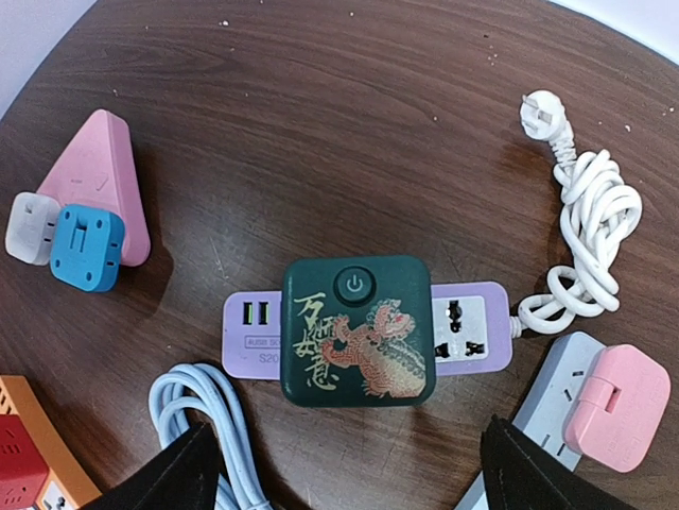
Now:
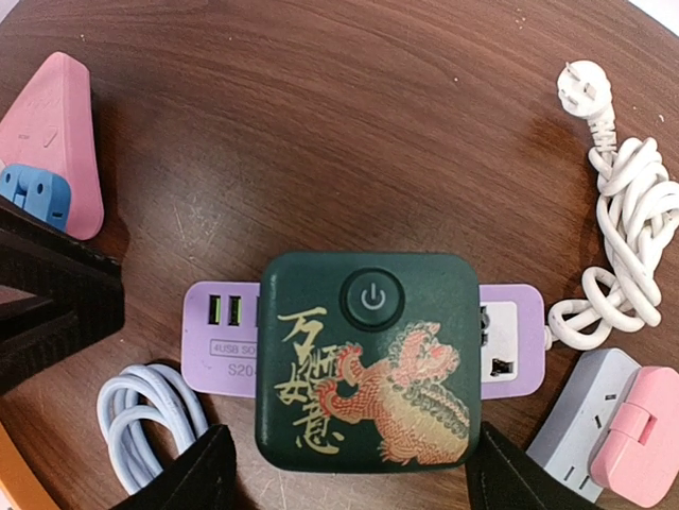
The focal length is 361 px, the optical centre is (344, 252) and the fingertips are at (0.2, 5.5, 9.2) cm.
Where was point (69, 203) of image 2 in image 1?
[124, 235]
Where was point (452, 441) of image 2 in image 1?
[413, 380]
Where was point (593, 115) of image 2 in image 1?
[551, 136]
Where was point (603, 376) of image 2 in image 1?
[568, 355]
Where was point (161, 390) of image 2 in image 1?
[204, 381]
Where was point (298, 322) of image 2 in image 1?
[307, 303]
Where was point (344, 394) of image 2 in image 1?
[338, 348]
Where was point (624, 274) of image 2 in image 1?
[581, 268]
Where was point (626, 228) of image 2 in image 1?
[585, 230]
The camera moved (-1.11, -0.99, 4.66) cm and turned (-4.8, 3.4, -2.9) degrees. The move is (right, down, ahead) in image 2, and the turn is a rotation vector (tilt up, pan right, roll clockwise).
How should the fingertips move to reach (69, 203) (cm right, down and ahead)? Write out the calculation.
Match in image 1: (124, 235)
Lens distortion: too large to triangulate
Depth ~ 15.7 cm
Right of the camera ~ -15.1 cm
Down from the camera ~ -2.7 cm
From the fingertips = (right, down, depth) - fingertips = (-15.1, -2.7, 15.7) - (0.2, 5.5, 9.2) = (-15.3, -8.2, 6.5) cm
Between the fingers? no
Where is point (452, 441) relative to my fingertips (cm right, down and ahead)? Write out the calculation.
Match in image 1: (413, 380)
Lens distortion: too large to triangulate
Depth ~ 7.5 cm
Right of the camera ~ 2.6 cm
Down from the camera ~ 4.5 cm
From the fingertips = (right, down, depth) - fingertips = (2.6, 4.5, 7.5) - (0.2, 5.5, 9.2) = (2.4, -1.0, -1.7) cm
Between the fingers? maybe
